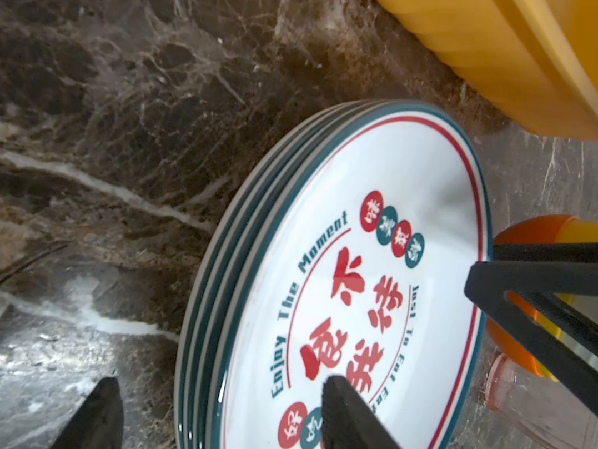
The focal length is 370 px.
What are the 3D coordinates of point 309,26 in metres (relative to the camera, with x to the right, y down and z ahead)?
(0.004, -0.085, 0.170)

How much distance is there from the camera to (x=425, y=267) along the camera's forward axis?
23.3 cm

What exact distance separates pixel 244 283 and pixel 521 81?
0.683 feet

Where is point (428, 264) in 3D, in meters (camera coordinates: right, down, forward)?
(0.070, 0.020, 0.234)

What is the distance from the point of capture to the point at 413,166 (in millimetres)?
192

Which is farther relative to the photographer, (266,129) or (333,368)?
(333,368)

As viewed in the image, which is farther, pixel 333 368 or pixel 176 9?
pixel 333 368

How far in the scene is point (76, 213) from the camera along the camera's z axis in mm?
109

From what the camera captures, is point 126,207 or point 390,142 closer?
point 126,207

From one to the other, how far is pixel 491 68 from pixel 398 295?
0.421 ft

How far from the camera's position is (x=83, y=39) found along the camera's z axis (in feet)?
0.329

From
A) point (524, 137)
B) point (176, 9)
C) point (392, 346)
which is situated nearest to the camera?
point (176, 9)

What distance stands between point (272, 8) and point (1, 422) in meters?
0.172

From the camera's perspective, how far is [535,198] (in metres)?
0.453

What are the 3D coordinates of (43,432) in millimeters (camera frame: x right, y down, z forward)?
(-85, 65, 115)

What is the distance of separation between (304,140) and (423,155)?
3.22 inches

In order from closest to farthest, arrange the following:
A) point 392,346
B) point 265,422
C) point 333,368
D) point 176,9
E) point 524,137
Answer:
point 176,9 → point 265,422 → point 333,368 → point 392,346 → point 524,137

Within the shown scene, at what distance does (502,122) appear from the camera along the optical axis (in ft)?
1.162

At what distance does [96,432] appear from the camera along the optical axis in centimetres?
7.3

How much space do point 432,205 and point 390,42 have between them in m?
0.088

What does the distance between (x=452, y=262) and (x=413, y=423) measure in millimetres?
88

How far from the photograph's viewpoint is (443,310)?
24.7 centimetres

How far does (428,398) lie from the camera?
24.4cm
